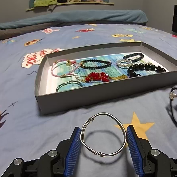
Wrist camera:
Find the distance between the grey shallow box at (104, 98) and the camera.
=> The grey shallow box at (104, 98) lies at roughly 18.4 centimeters from the camera.
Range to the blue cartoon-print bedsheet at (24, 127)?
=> The range from the camera to the blue cartoon-print bedsheet at (24, 127) is 15.2 centimeters.
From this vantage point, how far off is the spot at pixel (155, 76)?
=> The distance from the camera to the spot at pixel (155, 76) is 18.4 centimeters.
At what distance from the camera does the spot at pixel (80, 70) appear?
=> From the viewpoint of this photo, the spot at pixel (80, 70) is 28.1 centimeters away.
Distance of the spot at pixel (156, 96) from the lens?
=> The distance from the camera to the spot at pixel (156, 96) is 18.5 centimeters.
